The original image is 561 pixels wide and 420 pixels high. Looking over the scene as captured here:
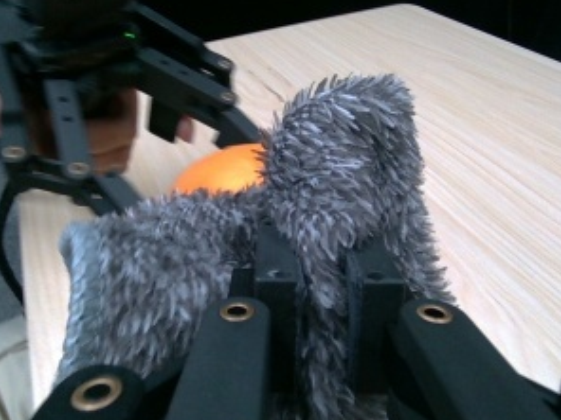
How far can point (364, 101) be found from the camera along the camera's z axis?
9.4 centimetres

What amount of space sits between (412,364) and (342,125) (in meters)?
0.053

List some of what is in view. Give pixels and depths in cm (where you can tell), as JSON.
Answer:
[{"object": "ball", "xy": [220, 167]}, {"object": "cloth", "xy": [343, 159], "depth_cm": 9.2}]

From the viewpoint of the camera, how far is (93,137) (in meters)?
0.216

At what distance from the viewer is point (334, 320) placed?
0.269 ft

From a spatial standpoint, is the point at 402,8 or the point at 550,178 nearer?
the point at 550,178

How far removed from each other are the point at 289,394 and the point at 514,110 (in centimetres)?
43.5

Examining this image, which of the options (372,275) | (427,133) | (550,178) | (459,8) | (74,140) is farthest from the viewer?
(459,8)

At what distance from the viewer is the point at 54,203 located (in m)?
0.321

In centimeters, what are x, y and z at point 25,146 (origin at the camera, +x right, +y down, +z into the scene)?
(-9.3, -2.3, 14.8)

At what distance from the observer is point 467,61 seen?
20.04 inches

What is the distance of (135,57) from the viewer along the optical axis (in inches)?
7.46

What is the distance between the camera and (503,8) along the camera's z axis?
1348 millimetres

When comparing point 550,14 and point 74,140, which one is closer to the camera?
point 74,140

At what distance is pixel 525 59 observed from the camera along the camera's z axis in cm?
51.3

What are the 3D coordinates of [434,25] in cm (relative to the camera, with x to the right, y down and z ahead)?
(22.3, -26.8, 60.3)

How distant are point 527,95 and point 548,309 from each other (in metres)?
0.285

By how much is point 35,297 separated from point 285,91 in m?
0.318
